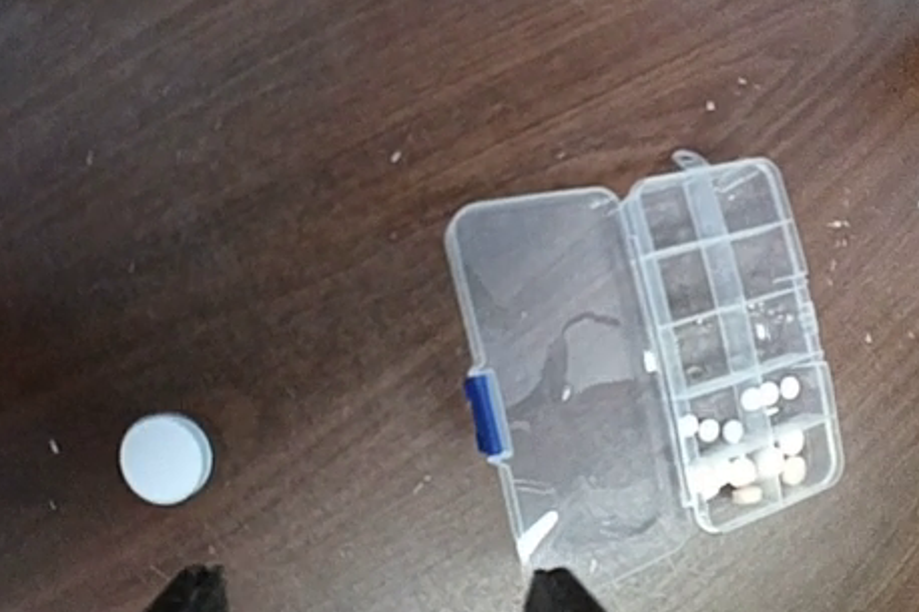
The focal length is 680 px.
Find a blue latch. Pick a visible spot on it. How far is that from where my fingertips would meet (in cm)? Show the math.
Where the fingertips would meet: at (379, 603), depth ≈ 9.3 cm
Blue latch: at (480, 384), depth ≈ 19.9 cm
Forward = object depth − fingertip depth = 19.9 − 9.3 = 10.6 cm
Right of the fingertips ≈ 3.1 cm
Down from the fingertips ≈ -1.4 cm
Total distance = √(forward² + right² + down²) = √(10.6² + 3.1² + (-1.4)²) = 11.1 cm
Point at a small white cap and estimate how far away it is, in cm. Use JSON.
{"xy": [167, 458], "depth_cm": 20.4}
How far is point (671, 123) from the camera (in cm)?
24.3
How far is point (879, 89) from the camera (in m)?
0.251
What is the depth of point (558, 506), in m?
0.216
